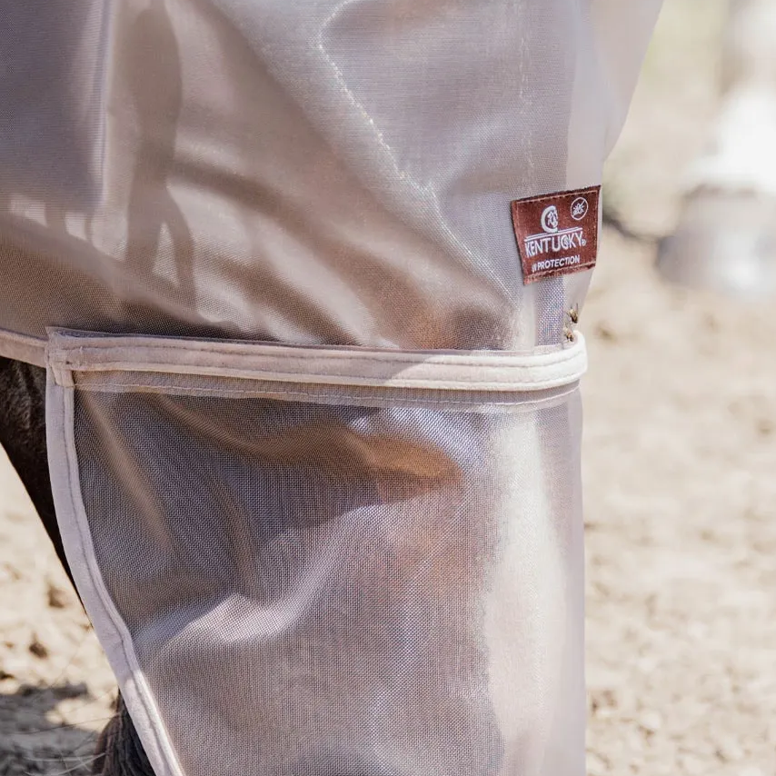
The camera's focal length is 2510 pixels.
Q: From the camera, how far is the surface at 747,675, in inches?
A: 56
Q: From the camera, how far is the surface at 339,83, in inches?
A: 35
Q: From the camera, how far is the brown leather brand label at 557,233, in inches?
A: 37
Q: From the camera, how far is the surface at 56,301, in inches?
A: 37
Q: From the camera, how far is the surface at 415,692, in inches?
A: 37
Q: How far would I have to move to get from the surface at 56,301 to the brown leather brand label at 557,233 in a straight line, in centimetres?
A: 19
